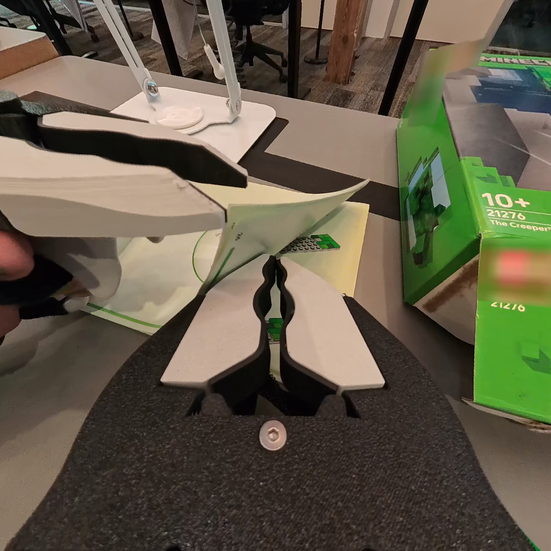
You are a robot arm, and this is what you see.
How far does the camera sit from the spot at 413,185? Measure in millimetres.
196 millimetres, roughly.

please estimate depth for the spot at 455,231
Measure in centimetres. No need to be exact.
13 centimetres or so.

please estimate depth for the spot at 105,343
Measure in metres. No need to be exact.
Looks like 0.16 metres.

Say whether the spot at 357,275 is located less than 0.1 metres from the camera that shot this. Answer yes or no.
no

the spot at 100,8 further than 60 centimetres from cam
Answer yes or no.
no

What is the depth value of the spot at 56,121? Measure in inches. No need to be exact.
Close to 4 inches.

